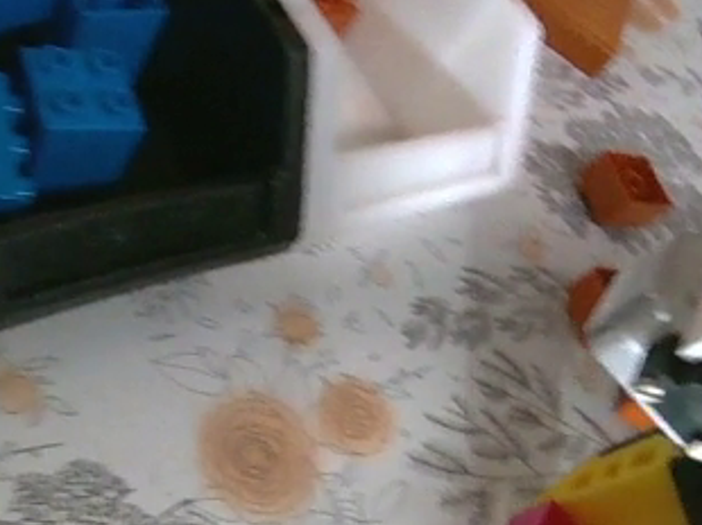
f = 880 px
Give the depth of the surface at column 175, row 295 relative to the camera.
Approx. 29.4 cm.
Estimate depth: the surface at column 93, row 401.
Approx. 25.8 cm.
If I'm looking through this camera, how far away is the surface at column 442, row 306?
Approx. 35.8 cm.
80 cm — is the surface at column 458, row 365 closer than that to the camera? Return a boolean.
True
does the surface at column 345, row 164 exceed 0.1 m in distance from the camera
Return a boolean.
True
